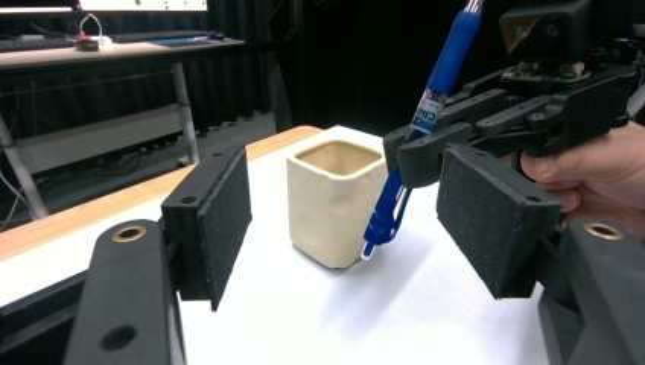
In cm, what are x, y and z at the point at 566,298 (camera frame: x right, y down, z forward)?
(5.1, 2.4, 6.9)

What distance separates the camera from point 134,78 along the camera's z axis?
1829 mm

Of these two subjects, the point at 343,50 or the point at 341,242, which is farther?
the point at 343,50

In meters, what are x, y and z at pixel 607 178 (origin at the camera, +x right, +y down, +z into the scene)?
(0.161, -0.002, 0.185)

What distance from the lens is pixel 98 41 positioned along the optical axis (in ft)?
3.778

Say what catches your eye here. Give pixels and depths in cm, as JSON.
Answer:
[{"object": "pen", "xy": [444, 72], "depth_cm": 16.1}, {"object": "cup", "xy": [333, 201], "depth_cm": 28.9}]

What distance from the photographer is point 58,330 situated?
6.5 centimetres

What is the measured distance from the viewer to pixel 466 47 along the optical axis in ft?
0.526

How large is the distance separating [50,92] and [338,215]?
190.6cm

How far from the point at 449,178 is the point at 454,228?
0.051 feet

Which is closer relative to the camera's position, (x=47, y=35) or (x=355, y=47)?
(x=355, y=47)

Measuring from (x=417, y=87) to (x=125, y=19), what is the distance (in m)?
1.512

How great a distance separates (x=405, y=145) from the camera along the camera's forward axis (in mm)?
163

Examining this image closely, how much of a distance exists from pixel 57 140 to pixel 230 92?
1.209 metres

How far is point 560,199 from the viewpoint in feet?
0.683

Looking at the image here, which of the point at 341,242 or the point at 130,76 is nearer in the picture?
the point at 341,242

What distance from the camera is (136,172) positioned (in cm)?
188.7

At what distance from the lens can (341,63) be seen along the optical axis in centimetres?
130.4
